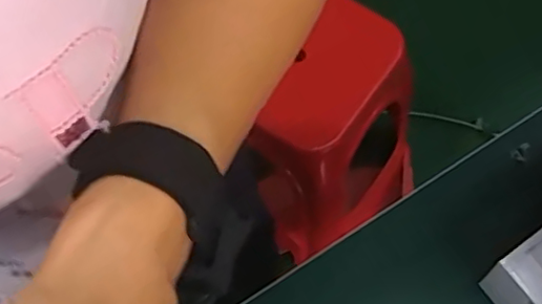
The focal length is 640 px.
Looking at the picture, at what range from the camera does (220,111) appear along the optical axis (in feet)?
0.86

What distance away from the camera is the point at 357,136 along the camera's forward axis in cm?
105.5

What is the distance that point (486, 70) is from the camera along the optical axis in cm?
118.4

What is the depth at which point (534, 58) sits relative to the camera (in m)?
1.09

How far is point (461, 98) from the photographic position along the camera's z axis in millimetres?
1235

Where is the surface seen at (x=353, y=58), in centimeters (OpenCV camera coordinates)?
(13.0, -14.3, 99.5)

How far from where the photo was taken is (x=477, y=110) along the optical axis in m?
1.21

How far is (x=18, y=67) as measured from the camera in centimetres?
18.4

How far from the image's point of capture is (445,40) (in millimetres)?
1251

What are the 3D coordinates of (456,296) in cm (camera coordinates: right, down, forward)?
(16.5, 12.8, 54.9)

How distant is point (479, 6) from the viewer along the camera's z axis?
1195 millimetres
